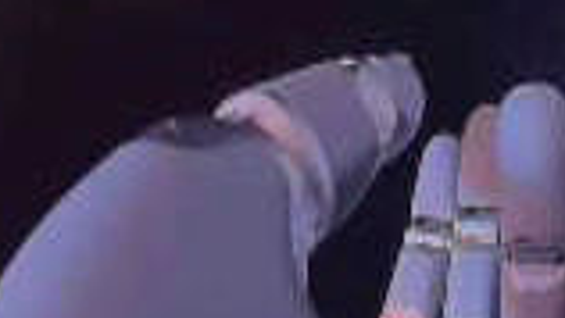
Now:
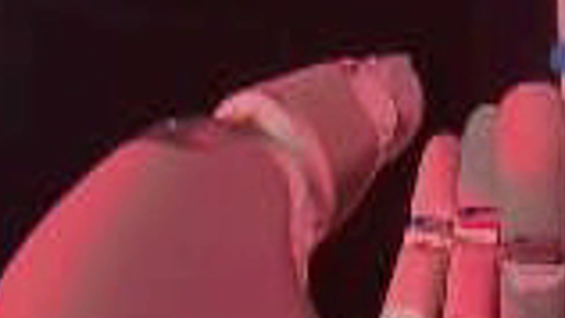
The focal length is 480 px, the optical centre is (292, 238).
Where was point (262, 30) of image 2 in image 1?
out of view
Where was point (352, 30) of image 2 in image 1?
out of view
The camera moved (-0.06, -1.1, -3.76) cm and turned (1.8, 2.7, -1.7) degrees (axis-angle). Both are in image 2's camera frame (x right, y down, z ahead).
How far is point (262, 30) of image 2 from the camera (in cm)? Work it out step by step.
Match in image 1: out of view, so can't triangulate
Estimated depth ≈ 79.7 cm
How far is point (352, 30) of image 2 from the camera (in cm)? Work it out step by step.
Match in image 1: out of view, so can't triangulate
Estimated depth ≈ 78.1 cm
